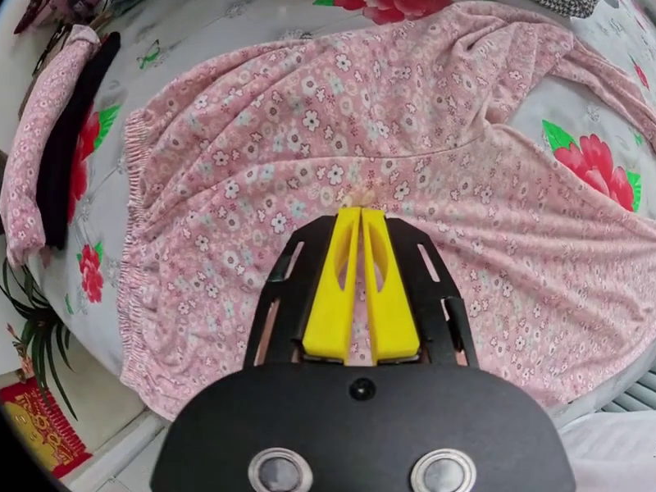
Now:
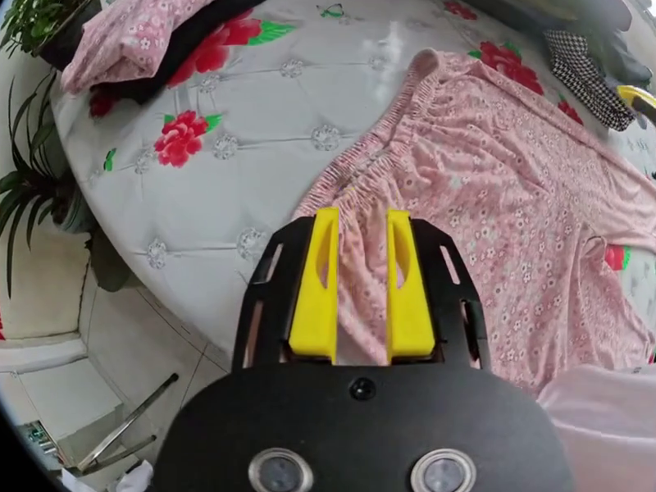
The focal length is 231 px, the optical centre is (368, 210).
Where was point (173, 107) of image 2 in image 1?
[77, 244]
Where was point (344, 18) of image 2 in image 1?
[160, 56]
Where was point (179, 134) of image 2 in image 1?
[89, 270]
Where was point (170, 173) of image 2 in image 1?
[99, 309]
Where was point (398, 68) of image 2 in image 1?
hidden
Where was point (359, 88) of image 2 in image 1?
hidden
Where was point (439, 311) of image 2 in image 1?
on the gripper
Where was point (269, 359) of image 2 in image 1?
on the gripper
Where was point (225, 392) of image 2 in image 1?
on the gripper
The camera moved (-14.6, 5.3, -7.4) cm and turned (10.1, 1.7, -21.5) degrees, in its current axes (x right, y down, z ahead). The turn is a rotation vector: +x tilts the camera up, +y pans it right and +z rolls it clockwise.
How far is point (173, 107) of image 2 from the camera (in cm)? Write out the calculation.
In image 1: (77, 244)
Lens distortion: too large to triangulate
Depth ≈ 21.3 cm
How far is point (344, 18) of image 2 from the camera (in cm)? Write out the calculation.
In image 1: (160, 56)
Lens distortion: too large to triangulate
Depth ≈ 28.1 cm
